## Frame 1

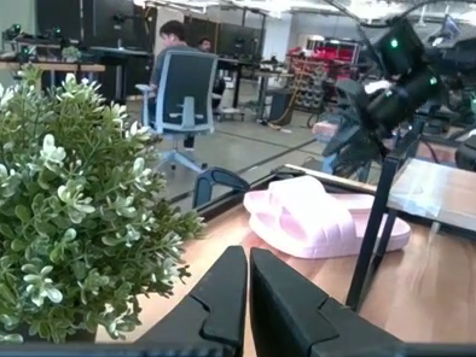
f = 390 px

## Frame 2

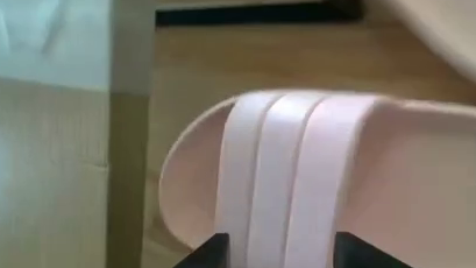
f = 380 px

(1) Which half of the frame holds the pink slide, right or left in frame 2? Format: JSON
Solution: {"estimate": "right"}
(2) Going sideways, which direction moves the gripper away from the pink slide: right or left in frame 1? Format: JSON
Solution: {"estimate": "left"}
